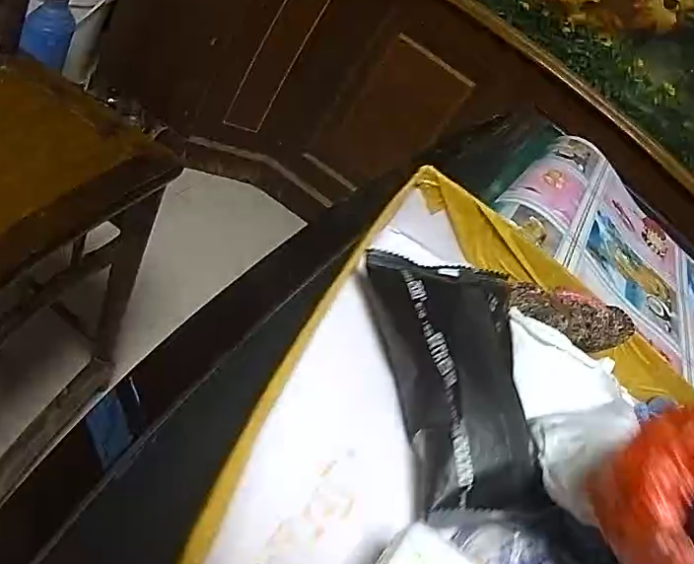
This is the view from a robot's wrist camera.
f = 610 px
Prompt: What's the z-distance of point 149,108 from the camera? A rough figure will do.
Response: It's 161cm away.

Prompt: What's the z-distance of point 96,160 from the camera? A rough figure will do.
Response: It's 72cm away.

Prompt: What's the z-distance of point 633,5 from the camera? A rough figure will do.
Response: It's 122cm away.

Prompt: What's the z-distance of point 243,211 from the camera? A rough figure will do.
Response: It's 163cm away.

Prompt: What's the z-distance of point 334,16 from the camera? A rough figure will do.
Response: It's 145cm away.

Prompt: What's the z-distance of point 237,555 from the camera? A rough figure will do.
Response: It's 17cm away.

